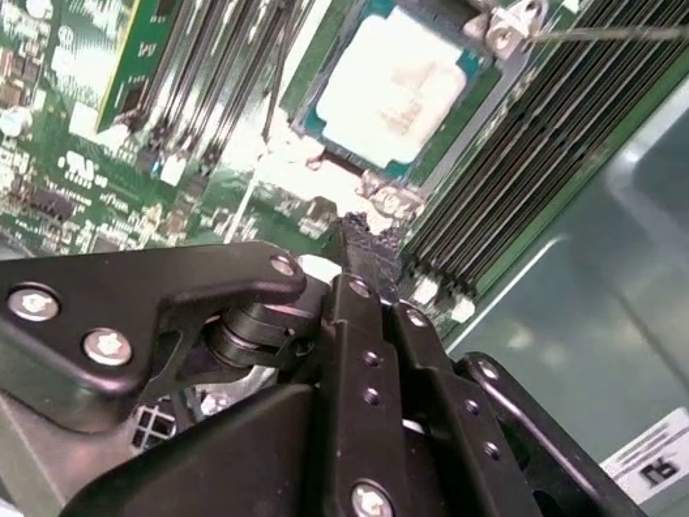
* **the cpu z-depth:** 7.1 inches
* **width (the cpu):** 1.7 inches
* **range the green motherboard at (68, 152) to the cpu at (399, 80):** 5.3 inches
